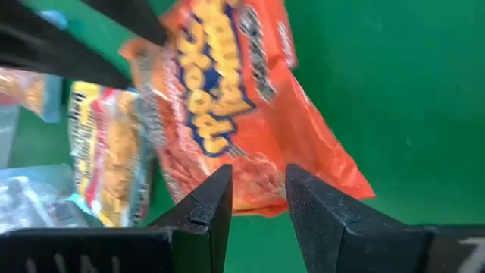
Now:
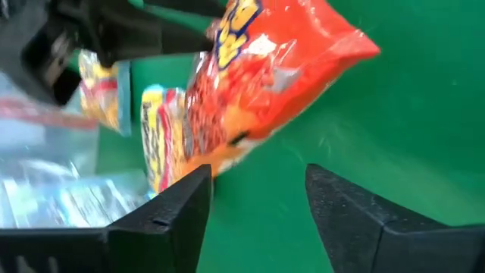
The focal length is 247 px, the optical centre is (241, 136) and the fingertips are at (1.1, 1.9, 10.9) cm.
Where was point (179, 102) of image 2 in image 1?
[119, 102]
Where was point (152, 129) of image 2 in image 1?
[83, 124]
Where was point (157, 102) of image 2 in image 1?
[93, 95]
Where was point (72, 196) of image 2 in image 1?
out of view
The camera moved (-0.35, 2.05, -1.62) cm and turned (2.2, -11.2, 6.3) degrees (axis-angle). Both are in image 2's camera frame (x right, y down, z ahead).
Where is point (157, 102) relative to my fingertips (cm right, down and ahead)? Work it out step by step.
Match in image 1: (93, 95)
Lens distortion: small
Without the rotation = (93, 95) rotated by (-2.2, 11.2, -6.3) degrees = (150, 120)
Parallax in y = 120 - 102 = 18 px
Pixels from centre = 120 - 136 = -16 px
Depth = (focal length × move down - pixels from centre × move ahead) / parallax = (247 × 2.05 - (-16) × (-1.62)) / 18 = (506.35 - 25.92) / 18 = 480.43 / 18 = 26.7 cm
Right of the camera = (x - centre x) × depth / focal length = (157 - 241) × 26.7 / 247 = -9.1 cm
Down from the camera = (y - centre y) × depth / focal length = (102 - 136) × 26.7 / 247 = -3.7 cm
Offset = (right, down, depth) - fingertips = (-9.1, -3.7, 26.7) - (1.1, 1.9, 10.9) = (-10.2, -5.6, 15.8) cm
Would closing now pinch that exact spot? no
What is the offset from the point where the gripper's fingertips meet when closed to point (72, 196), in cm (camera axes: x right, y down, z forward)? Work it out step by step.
Match in image 1: out of view, so can't triangulate
Depth ≈ 27.4 cm
Right of the camera ≈ -19.0 cm
Down from the camera ≈ 6.7 cm
Offset = (right, down, depth) - fingertips = (-19.0, 6.7, 27.4) - (1.1, 1.9, 10.9) = (-20.1, 4.8, 16.5) cm
Would closing now pinch that exact spot? no
